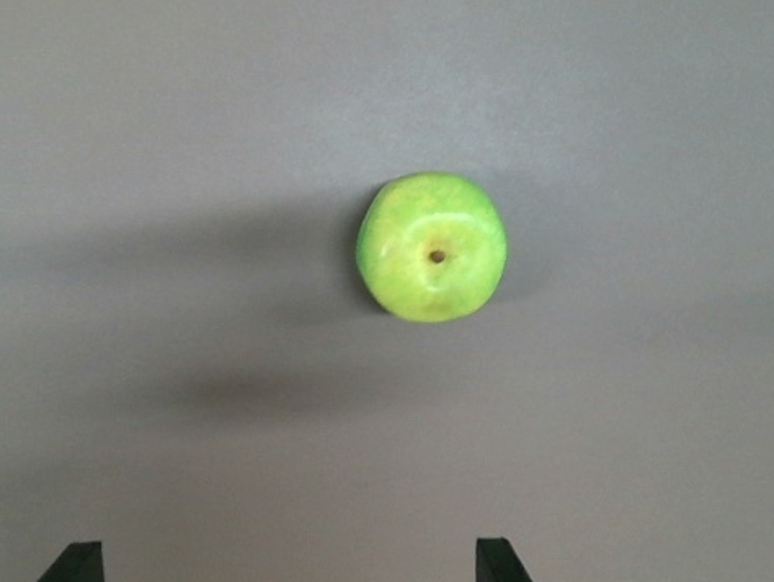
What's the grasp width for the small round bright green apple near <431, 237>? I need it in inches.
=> 3.0 in
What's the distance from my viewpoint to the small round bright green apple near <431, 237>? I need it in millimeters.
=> 319 mm
